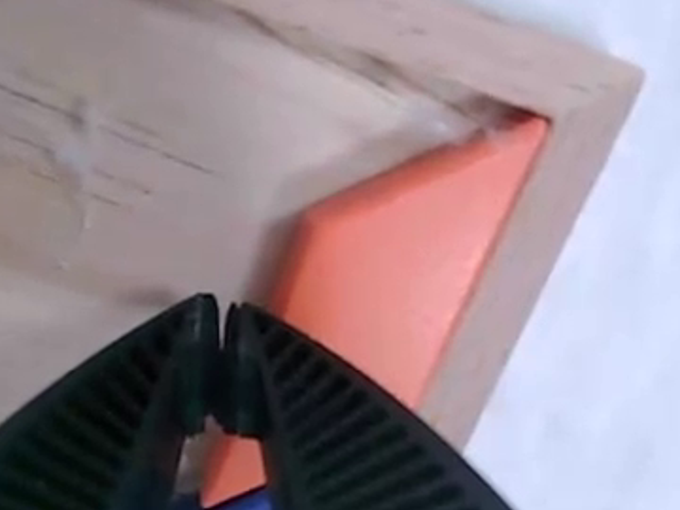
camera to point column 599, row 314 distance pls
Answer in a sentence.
In this image, the depth of point column 599, row 314 is roughly 0.128 meters.
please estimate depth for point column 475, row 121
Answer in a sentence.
Seen from the camera, point column 475, row 121 lies at a depth of 0.113 meters.
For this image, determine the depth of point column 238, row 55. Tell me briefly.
Point column 238, row 55 sits 0.107 meters from the camera.
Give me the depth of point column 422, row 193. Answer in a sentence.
The estimated depth of point column 422, row 193 from the camera is 0.110 meters.
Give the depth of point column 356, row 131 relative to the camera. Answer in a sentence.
The distance between the camera and point column 356, row 131 comes out to 0.112 meters.
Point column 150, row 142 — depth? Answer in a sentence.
In camera coordinates, point column 150, row 142 has a depth of 0.110 meters.
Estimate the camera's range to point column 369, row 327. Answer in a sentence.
From the lens, point column 369, row 327 is about 0.116 meters away.
